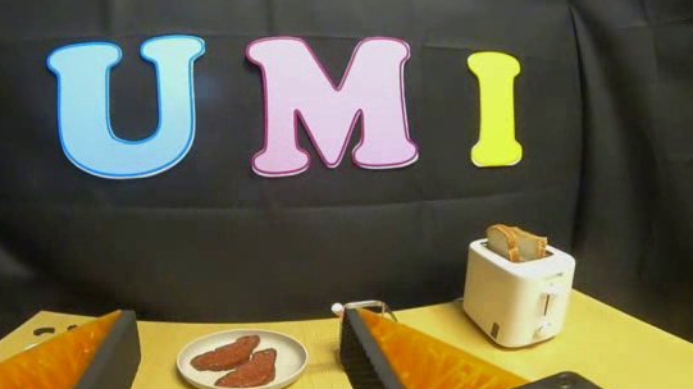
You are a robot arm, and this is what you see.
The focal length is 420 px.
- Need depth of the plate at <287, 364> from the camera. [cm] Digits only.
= 57.3
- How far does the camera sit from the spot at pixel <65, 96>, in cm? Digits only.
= 62.6
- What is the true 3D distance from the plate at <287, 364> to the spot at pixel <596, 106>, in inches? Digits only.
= 42.3
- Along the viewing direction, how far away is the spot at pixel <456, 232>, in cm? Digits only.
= 91.0
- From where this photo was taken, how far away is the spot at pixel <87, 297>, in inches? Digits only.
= 27.2
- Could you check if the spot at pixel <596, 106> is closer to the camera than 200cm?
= Yes.
